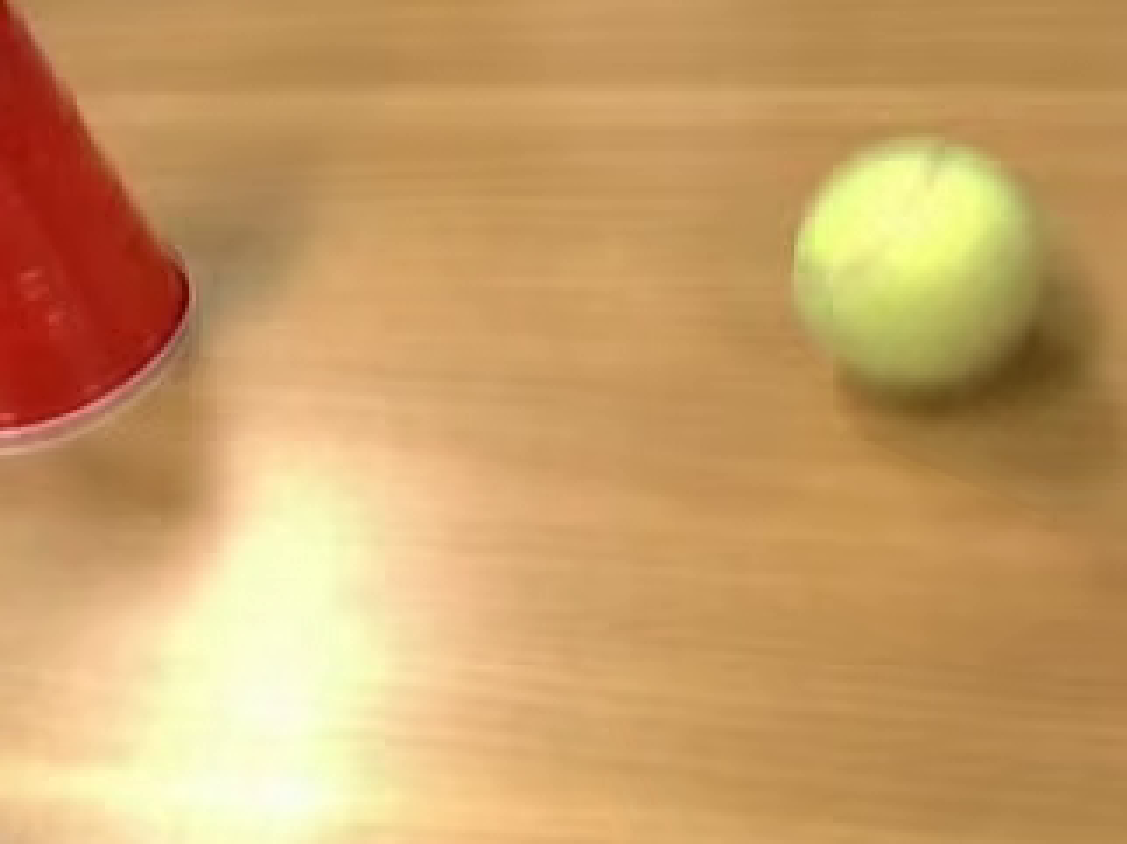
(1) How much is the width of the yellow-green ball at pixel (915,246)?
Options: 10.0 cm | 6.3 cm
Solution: 6.3 cm
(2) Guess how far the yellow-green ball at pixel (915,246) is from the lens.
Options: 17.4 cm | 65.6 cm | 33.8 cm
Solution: 33.8 cm
